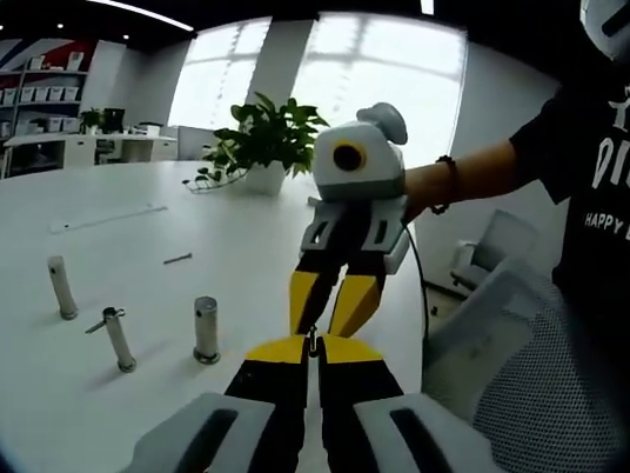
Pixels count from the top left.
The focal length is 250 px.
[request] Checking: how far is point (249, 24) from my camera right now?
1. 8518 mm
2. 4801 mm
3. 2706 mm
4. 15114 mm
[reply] 3.
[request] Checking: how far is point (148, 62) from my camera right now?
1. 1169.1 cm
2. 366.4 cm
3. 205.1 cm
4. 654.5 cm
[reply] 2.
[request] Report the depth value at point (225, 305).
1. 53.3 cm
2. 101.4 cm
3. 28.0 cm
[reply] 3.
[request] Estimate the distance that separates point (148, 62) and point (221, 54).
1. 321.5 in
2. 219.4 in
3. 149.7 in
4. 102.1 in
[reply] 4.
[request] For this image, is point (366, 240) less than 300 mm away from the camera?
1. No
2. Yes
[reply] 2.
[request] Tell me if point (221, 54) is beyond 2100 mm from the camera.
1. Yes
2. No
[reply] 1.
